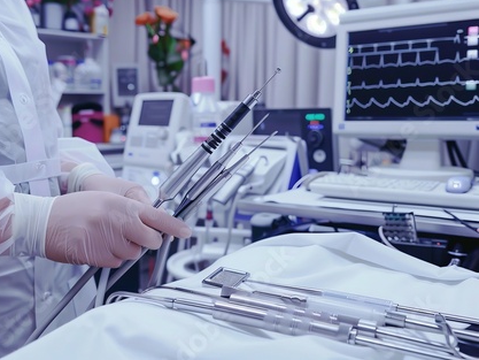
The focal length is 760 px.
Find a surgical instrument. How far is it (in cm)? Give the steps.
Location: (167, 194)
Edges: (29, 342), (279, 68)
Apparent span = √((279 − 29)² + (342 − 68)²) = 371 px
Real span ≈ 38.3 cm
Depth = focal length × real span / apparent span = 760 × 38.3 / 371 = 78.5 cm
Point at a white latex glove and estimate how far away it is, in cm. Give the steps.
Location: (89, 228)
Edges: (13, 226), (190, 230)
Apparent span = √((190 − 13)² + (230 − 226)²) = 177 px
Real span ≈ 18.8 cm
Depth = focal length × real span / apparent span = 760 × 18.8 / 177 = 80.7 cm
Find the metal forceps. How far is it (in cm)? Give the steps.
Location: (201, 193)
Edges: (148, 286), (263, 117)
Apparent span = √((263 − 148)² + (286 − 117)²) = 204 px
Real span ≈ 20.6 cm
Depth = focal length × real span / apparent span = 760 × 20.6 / 204 = 76.7 cm
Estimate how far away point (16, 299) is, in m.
0.895
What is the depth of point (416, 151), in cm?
115.6
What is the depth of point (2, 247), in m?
0.799
